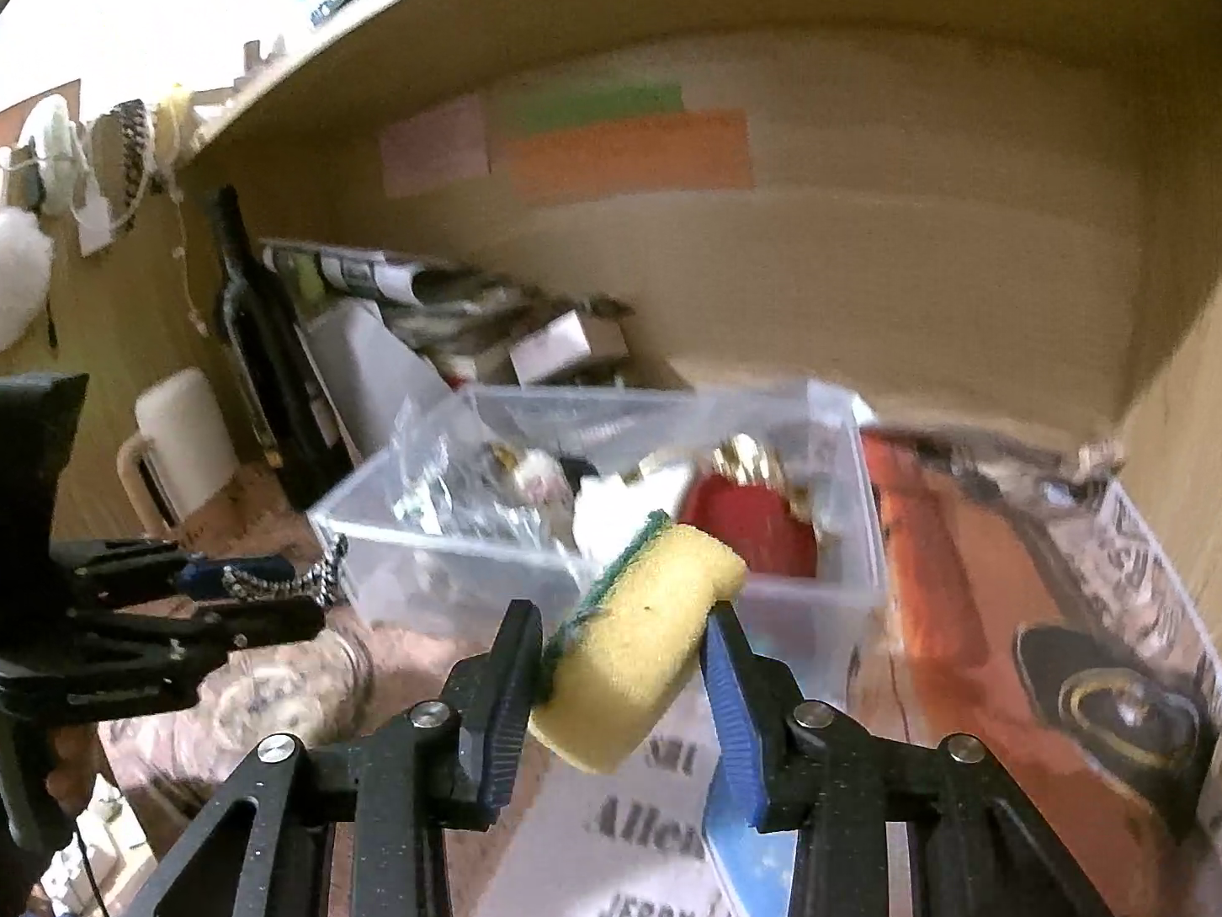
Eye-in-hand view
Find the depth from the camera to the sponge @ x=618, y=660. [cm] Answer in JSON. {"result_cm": 11.1}
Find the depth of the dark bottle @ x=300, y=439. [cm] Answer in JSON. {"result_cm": 37.1}
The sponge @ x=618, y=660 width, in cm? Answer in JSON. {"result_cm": 3.0}
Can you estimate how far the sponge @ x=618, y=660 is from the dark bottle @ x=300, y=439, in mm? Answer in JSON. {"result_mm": 377}
